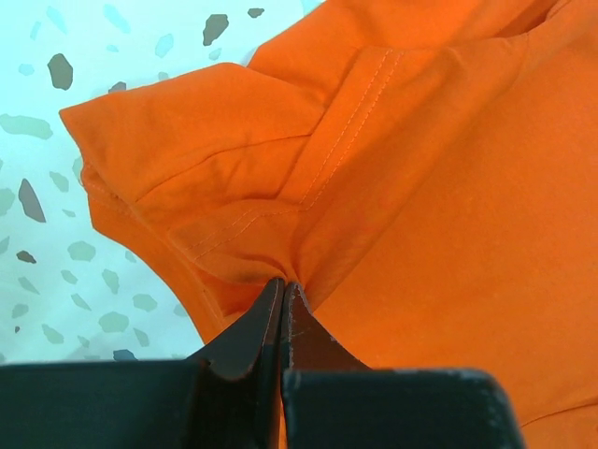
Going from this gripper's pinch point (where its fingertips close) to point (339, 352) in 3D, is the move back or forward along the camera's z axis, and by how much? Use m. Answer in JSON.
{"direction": "back", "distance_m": 0.069}

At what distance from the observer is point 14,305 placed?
0.23 metres

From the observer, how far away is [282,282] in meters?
0.14

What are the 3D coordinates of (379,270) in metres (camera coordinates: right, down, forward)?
(0.045, 0.026, 0.219)

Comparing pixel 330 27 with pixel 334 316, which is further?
pixel 334 316

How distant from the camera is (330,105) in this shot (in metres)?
0.19

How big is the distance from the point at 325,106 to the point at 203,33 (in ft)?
0.26

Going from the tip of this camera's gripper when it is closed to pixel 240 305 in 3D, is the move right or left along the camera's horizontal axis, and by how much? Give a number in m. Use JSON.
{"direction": "left", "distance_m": 0.027}

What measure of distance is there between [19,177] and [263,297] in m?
0.19

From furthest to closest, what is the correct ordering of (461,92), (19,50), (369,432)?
(19,50)
(461,92)
(369,432)

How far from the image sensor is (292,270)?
18.2 centimetres

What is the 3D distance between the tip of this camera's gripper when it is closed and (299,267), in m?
0.04

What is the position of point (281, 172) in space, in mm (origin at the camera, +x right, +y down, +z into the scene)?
(-13, -30, 200)

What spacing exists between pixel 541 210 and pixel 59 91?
0.29 metres

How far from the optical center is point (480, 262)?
217 millimetres

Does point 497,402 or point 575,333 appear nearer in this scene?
point 497,402

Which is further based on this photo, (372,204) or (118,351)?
(118,351)

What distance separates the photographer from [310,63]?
188 mm

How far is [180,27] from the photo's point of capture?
0.20 meters

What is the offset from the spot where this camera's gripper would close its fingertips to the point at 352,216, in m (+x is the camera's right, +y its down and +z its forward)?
(0.032, -0.030, 0.037)

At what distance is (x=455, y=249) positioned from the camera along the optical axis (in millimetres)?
215

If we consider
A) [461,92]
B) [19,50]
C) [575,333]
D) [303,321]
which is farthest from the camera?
[575,333]

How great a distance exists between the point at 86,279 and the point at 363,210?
180 millimetres

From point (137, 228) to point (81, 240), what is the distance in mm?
42

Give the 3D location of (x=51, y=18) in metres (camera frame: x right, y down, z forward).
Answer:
(-0.138, -0.114, 0.197)

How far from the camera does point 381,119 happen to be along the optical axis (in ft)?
0.61

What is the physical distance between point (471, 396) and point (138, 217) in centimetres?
19.5
